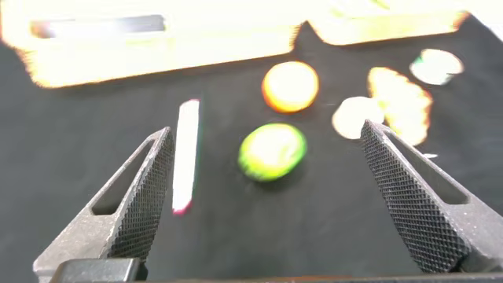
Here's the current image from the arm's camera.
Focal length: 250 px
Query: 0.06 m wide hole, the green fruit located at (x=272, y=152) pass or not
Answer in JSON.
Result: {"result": false}
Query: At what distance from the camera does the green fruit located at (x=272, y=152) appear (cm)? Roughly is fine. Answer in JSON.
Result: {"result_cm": 29}
